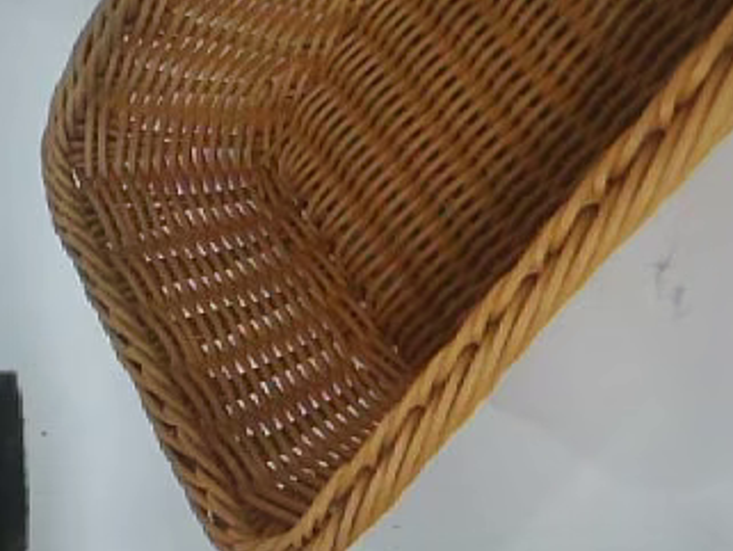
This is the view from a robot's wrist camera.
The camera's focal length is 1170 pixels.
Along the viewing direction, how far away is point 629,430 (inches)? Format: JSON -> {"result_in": 13.4}
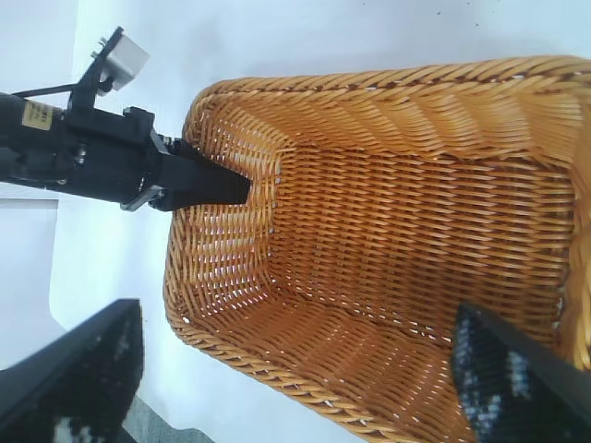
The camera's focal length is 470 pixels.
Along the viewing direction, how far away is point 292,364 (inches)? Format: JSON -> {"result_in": 11.6}
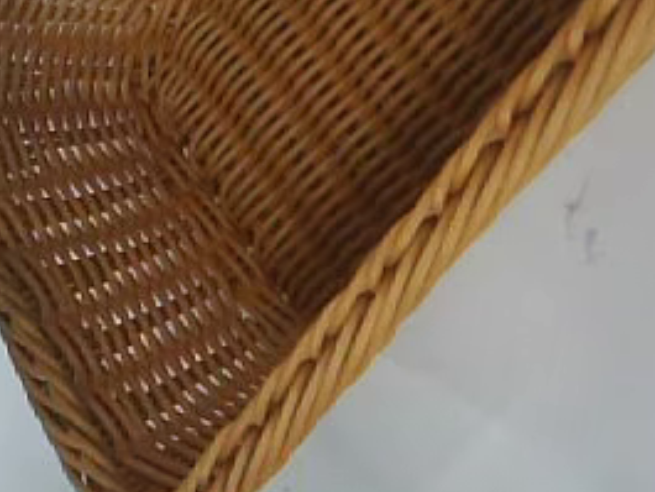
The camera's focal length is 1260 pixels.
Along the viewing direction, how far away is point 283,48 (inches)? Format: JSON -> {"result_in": 15.5}
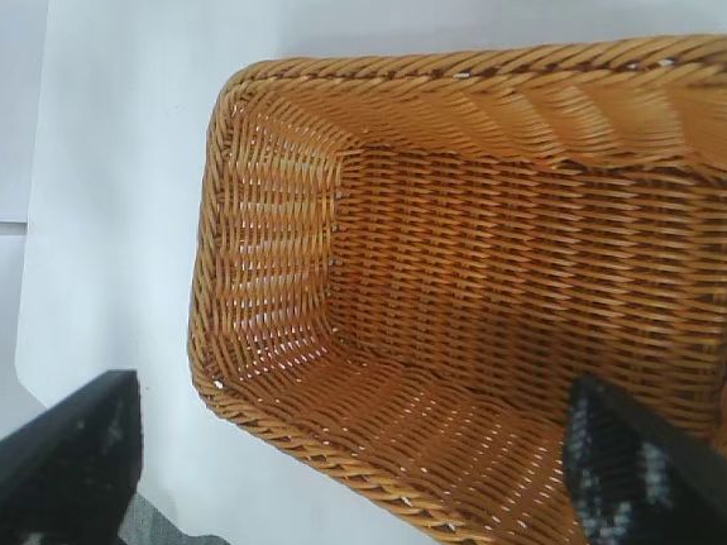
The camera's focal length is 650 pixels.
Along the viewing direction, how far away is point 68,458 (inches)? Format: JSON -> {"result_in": 3.7}
